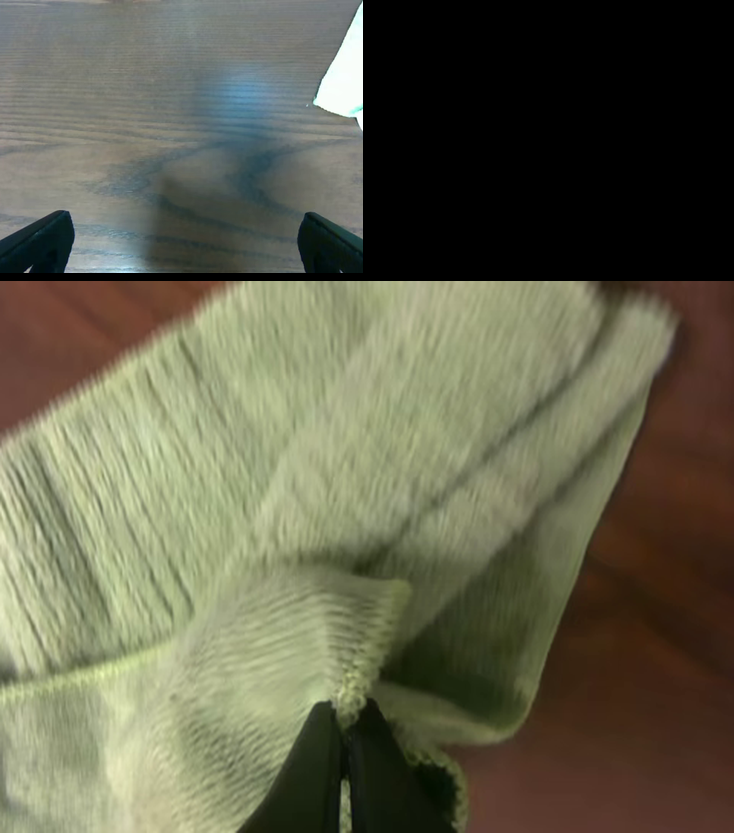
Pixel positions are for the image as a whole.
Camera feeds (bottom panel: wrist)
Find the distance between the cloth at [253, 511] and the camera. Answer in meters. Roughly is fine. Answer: 0.16 meters
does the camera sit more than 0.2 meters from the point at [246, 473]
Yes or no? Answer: no
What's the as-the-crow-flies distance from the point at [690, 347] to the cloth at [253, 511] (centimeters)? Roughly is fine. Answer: 13 centimeters
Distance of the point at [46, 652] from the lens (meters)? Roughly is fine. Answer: 0.16 meters
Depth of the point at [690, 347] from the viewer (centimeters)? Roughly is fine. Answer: 14 centimeters
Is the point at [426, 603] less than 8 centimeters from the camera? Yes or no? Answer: no
